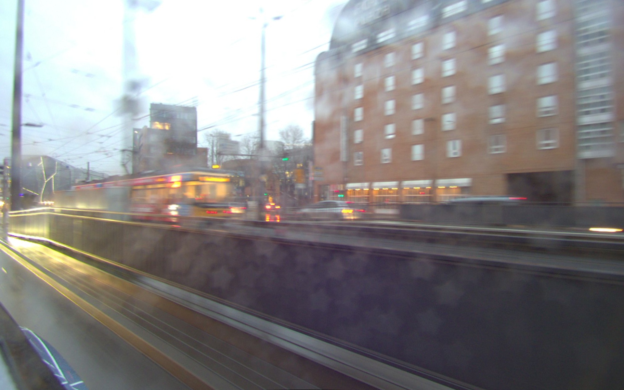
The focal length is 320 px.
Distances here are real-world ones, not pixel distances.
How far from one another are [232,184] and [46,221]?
9802mm

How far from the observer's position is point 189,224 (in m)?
17.1

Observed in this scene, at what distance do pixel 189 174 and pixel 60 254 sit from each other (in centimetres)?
1062

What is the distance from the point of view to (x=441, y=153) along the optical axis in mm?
33819

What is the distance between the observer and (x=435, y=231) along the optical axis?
36.7 ft

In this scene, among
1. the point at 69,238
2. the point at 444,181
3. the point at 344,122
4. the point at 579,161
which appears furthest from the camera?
the point at 444,181

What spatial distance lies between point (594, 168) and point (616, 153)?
1704mm

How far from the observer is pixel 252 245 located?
10.7m

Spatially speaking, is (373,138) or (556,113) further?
(373,138)

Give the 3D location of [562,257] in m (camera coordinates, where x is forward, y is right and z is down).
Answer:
(8.72, 6.86, 1.67)

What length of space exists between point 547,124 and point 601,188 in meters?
6.39

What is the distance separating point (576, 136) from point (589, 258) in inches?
951

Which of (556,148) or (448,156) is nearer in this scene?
(556,148)

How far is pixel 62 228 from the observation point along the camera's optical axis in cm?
757

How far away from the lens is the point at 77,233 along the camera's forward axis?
22.1ft

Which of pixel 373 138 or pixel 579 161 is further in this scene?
pixel 373 138

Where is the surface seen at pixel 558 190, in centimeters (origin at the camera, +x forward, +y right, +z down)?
(4016, 3117, -42)

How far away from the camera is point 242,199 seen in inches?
135

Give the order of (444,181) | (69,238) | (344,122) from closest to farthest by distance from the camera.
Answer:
(344,122), (69,238), (444,181)

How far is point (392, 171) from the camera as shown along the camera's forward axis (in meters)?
37.6

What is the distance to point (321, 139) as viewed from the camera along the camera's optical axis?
4544 centimetres

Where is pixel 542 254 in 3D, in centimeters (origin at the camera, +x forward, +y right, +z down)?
(897, 651, 162)

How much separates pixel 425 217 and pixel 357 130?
1091 inches
